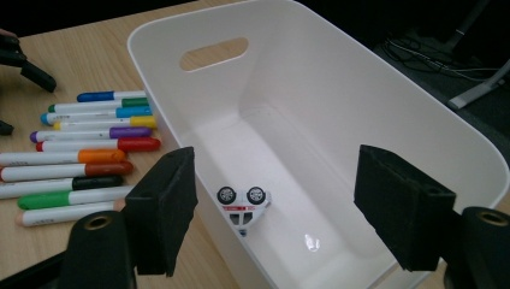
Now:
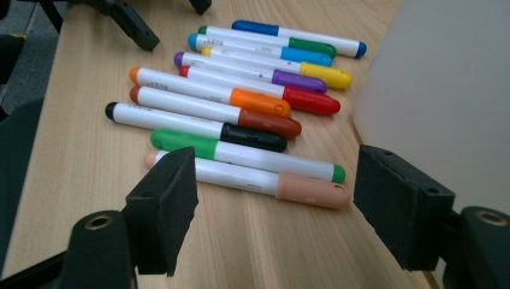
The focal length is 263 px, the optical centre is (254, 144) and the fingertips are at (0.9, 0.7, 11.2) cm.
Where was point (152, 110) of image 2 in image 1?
[15, 183]
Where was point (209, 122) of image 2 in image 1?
[62, 180]
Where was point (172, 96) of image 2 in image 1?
[32, 168]
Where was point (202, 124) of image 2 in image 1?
[57, 183]
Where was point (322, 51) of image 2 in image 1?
[146, 104]
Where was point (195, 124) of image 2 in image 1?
[51, 184]
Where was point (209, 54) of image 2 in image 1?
[59, 128]
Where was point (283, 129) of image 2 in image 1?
[118, 170]
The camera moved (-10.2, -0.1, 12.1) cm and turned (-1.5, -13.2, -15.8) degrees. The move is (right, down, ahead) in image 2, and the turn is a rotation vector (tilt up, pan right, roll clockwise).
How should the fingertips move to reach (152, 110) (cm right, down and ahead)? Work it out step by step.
Same point in image 1: (15, 183)
Lens distortion: small
With the camera's turn undone = (15, 183) rotated by (1.5, 13.2, 15.8) degrees = (107, 122)
Shift in x = 107 − 152 = -45 px
Pixels from centre = 107 − 254 = -147 px
Depth = (focal length × move right − pixels from centre × move ahead) ÷ shift = (263 × (-10.2) − (-147) × 12.1) ÷ (-45) = (-2682.6 − (-1778.7)) ÷ (-45) = -903.9 ÷ (-45) = 20.1 cm
Right of the camera = (x − centre x) × depth ÷ focal length = (152 − 254) × 20.1 ÷ 263 = -7.8 cm
Down from the camera = (y − centre y) × depth ÷ focal length = (110 − 144) × 20.1 ÷ 263 = -2.6 cm
From the fingertips = (right, down, depth) − fingertips = (-7.8, -2.6, 20.1) − (0.9, 0.7, 11.2) = (-8.7, -3.3, 8.9) cm
Between the fingers? no
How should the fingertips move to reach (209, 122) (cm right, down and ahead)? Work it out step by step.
Same point in image 1: (62, 180)
Lens distortion: small
With the camera's turn undone = (62, 180) rotated by (1.5, 13.2, 15.8) degrees = (141, 130)
Shift in x = 141 − 209 = -68 px
Pixels from centre = 141 − 254 = -113 px
Depth = (focal length × move right − pixels from centre × move ahead) ÷ shift = (263 × (-10.2) − (-113) × 12.1) ÷ (-68) = (-2682.6 − (-1367.3)) ÷ (-68) = -1315.3 ÷ (-68) = 19.3 cm
Right of the camera = (x − centre x) × depth ÷ focal length = (209 − 254) × 19.3 ÷ 263 = -3.3 cm
Down from the camera = (y − centre y) × depth ÷ focal length = (122 − 144) × 19.3 ÷ 263 = -1.6 cm
From the fingertips = (right, down, depth) − fingertips = (-3.3, -1.6, 19.3) − (0.9, 0.7, 11.2) = (-4.2, -2.3, 8.1) cm
Between the fingers? no
